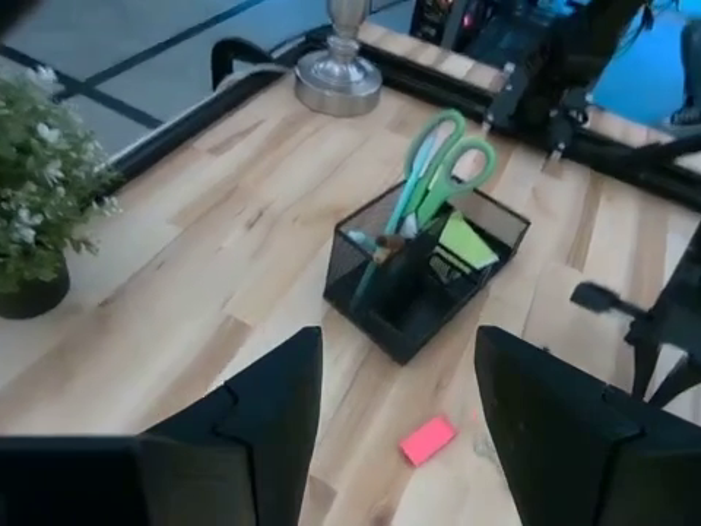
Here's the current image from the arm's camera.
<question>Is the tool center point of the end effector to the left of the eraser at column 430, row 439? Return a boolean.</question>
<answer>True</answer>
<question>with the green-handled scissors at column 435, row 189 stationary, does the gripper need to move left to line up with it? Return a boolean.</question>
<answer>False</answer>
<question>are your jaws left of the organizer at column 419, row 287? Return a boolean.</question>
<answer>True</answer>
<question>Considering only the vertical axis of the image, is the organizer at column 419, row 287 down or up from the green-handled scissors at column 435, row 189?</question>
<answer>Down.</answer>
